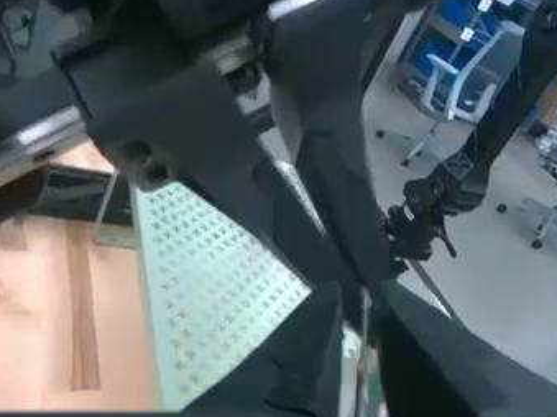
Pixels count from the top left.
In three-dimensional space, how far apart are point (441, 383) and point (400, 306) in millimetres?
25
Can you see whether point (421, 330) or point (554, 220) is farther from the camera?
point (554, 220)
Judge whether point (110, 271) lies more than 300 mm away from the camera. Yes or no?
Yes
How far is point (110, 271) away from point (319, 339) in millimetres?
497
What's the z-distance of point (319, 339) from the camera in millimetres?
78
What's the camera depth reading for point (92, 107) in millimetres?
115
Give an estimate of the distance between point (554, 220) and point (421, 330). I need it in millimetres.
3849
